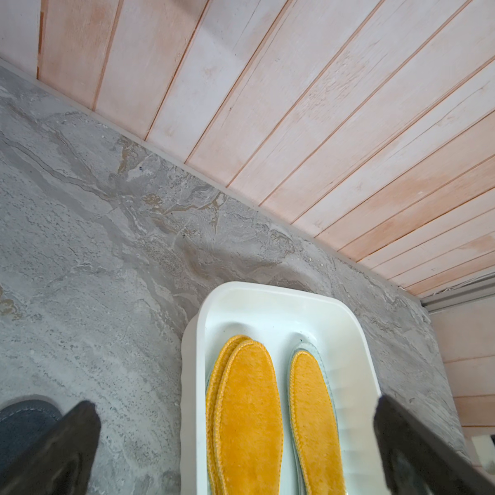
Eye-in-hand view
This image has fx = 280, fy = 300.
the yellow insole at (314, 425) offset from fingertips ... Right by 89 millimeters, then down by 220 millimeters, then forward by 138 millimeters.
the white storage box at (281, 317) forward offset from the jaw tips along the approach axis ... 214 millimeters.
the white storage box at (281, 317) sideways correction ... Right by 55 millimeters.
